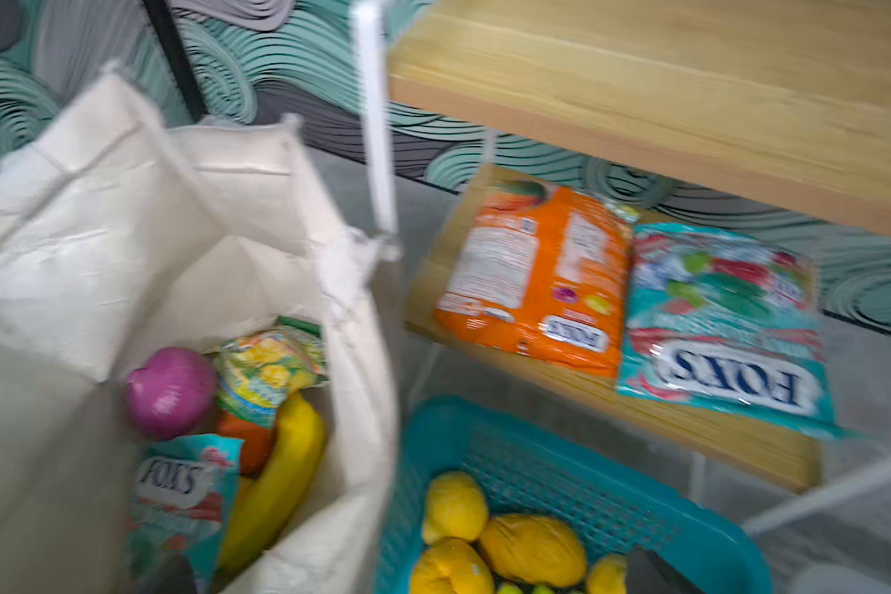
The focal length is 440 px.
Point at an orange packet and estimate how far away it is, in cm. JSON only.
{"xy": [533, 298], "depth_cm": 31.4}
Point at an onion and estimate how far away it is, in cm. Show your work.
Location: (171, 388)
Endpoints: (146, 362), (197, 423)
Apparent size = √((197 − 146)² + (423 − 362)²) = 80 px
Real size ≈ 6.5 cm
Depth = focal length × real size / apparent size = 440 × 6.5 / 80 = 35.8 cm
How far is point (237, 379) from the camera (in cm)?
39.0
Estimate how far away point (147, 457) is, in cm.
37.5
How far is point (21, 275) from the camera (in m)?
0.285
